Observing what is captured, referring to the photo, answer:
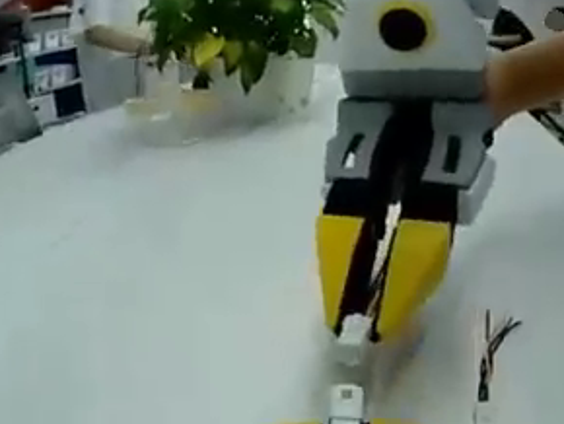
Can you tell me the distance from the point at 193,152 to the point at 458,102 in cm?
47.4

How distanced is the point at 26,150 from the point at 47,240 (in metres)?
0.60

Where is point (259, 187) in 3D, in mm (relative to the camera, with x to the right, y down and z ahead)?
(-25, -27, 456)

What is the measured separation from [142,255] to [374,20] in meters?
0.26

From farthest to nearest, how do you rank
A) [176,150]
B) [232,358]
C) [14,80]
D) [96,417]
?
[14,80] → [176,150] → [232,358] → [96,417]

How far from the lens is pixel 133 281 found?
0.995ft

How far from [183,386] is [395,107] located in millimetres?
190

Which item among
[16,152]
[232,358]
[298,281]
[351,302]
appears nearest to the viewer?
[351,302]

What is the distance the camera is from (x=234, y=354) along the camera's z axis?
0.738 ft

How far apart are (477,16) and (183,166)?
43.9 centimetres

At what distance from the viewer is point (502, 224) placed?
33.5 cm

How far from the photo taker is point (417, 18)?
175 millimetres

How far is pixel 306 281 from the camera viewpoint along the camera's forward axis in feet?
0.94

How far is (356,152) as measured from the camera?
20.4 centimetres

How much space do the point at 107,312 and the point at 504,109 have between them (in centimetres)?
32.1

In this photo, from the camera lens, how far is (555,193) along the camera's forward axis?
1.267 ft

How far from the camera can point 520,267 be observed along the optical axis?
10.68 inches

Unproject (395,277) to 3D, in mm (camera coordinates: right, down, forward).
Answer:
(43, 25, 150)

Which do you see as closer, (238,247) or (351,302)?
(351,302)

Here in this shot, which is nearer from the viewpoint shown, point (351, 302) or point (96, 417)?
point (351, 302)

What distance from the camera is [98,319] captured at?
26.1 centimetres

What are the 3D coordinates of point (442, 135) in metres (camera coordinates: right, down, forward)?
(0.079, -0.039, 0.191)
